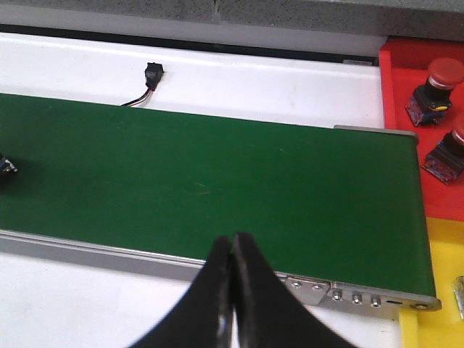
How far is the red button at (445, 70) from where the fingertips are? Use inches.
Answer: About 14.1 in.
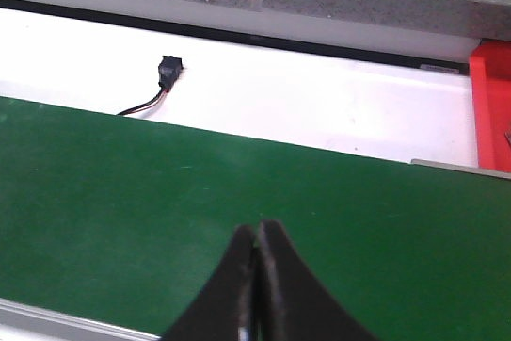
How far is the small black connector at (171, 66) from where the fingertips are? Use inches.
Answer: About 15.0 in.
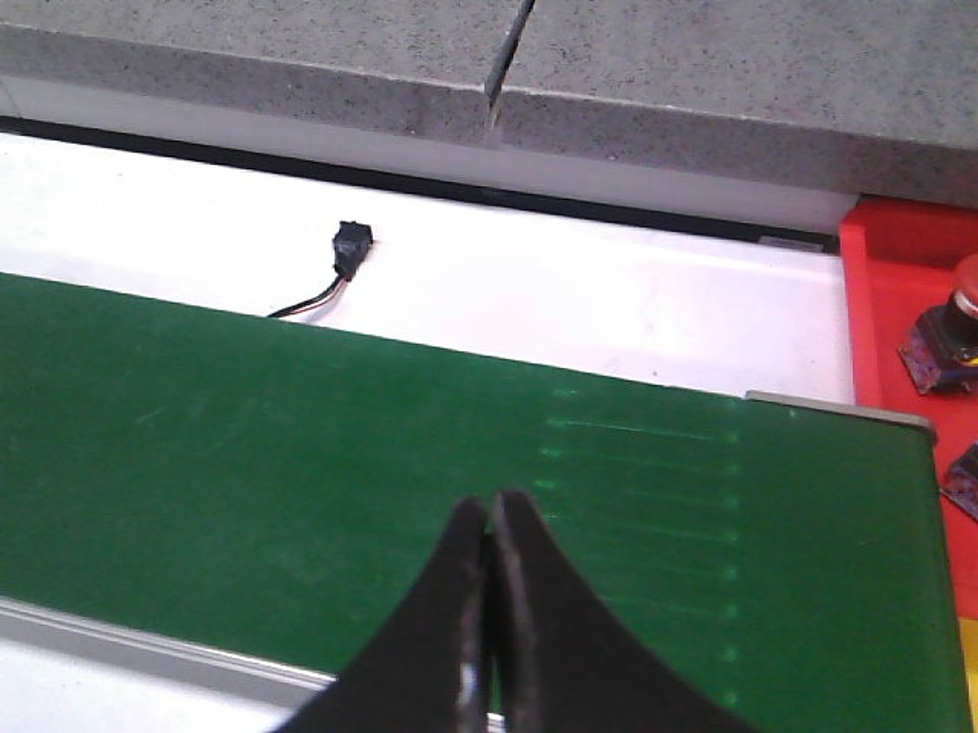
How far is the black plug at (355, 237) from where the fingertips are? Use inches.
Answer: About 15.0 in.
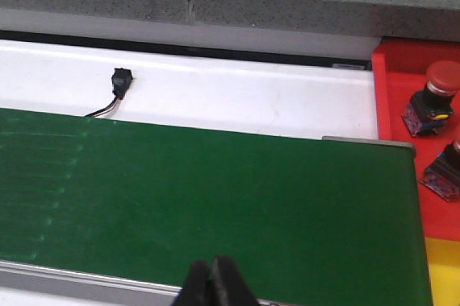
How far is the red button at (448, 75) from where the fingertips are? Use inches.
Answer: About 14.5 in.
